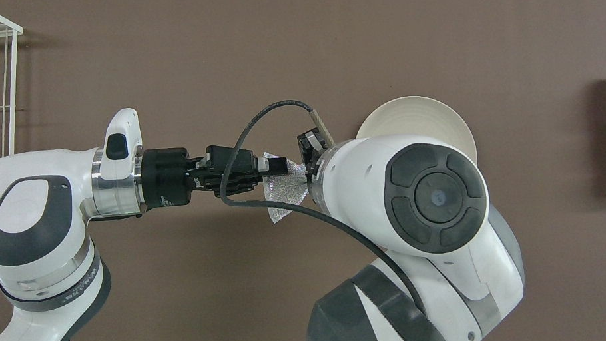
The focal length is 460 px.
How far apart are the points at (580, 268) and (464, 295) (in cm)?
64.1
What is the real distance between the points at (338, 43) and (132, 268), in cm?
56.2
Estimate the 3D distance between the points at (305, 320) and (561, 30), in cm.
72.8
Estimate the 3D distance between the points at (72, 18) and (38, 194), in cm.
53.5
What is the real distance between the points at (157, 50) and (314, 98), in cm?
31.7
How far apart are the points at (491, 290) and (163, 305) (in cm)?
67.2
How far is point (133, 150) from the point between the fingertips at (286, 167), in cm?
19.0
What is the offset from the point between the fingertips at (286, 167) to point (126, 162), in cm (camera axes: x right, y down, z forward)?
-17.9, -1.1, -7.9
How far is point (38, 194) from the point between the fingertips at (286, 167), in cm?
28.0
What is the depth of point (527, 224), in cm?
83.9
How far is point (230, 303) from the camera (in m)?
0.82
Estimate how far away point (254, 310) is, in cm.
81.8
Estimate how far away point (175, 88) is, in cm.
87.3
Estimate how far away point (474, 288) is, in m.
0.32
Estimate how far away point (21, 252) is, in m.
0.45
